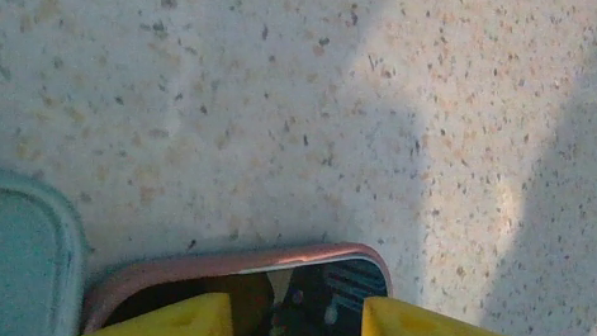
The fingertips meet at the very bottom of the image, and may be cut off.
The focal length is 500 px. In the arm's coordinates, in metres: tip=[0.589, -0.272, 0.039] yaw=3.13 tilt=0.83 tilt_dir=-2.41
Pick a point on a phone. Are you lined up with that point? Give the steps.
Phone: pixel (307, 330)
Going straight down, the gripper lands at: (255, 306)
Gap right in the picture: about 0.014 m
Gap up in the picture: about -0.007 m
Picture right, in the arm's axes = (cos(yaw), sin(yaw)) = (cos(3.13), sin(3.13)) = (-1.000, 0.012)
Picture up, in the arm's axes = (-sin(yaw), cos(yaw)) = (-0.012, -1.000)
Move = gap right * picture right + gap up * picture up = 0.014 * (-1.000, 0.012) + (-0.007) * (-0.012, -1.000) = (-0.014, 0.007) m
Target = tip + move = (0.589, -0.272) + (-0.014, 0.007) = (0.575, -0.265) m
Distance to move = sqrt((-0.014)^2 + 0.007^2) = 0.016 m
Lined up (within 0.02 m)? 0.016 < 0.02, so yes
